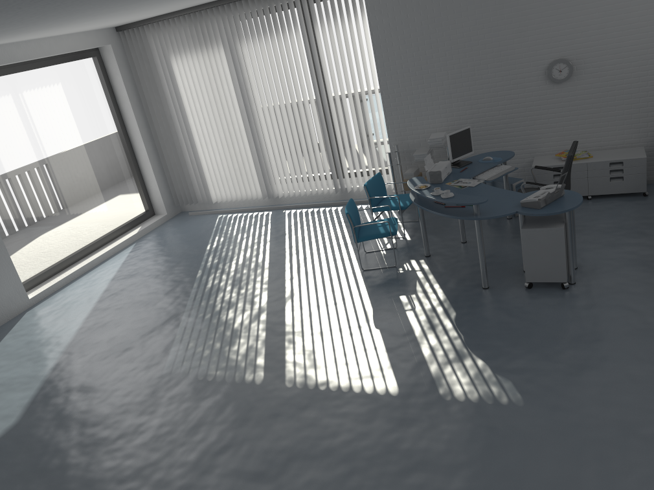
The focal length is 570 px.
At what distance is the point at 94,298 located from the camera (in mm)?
7364

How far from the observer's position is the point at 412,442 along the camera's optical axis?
381 centimetres

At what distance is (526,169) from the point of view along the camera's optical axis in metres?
7.54

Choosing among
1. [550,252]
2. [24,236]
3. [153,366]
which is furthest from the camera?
[24,236]

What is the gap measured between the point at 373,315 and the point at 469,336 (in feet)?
3.26

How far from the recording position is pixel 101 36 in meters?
8.82

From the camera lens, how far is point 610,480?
3213 mm

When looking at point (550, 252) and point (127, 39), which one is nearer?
point (550, 252)

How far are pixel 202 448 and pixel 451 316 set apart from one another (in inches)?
94.6

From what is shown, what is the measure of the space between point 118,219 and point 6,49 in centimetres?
301

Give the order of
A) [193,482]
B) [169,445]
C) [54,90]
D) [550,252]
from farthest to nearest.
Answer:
[54,90], [550,252], [169,445], [193,482]

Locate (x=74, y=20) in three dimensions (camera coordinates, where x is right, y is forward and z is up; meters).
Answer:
(-2.74, 6.22, 2.43)

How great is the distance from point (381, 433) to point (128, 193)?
714 centimetres

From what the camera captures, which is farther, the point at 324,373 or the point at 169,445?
the point at 324,373

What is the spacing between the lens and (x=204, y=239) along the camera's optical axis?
8619 millimetres

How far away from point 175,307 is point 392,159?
12.0ft

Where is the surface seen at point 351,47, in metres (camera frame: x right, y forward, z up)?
(0.36, 8.33, 2.86)

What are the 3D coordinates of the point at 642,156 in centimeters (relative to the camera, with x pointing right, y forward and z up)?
(359, 654, 100)

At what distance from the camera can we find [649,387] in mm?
3820

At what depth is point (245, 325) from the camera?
19.1 feet

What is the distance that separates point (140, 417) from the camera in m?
4.72

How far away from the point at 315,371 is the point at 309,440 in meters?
0.83

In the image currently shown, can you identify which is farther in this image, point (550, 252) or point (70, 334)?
point (70, 334)
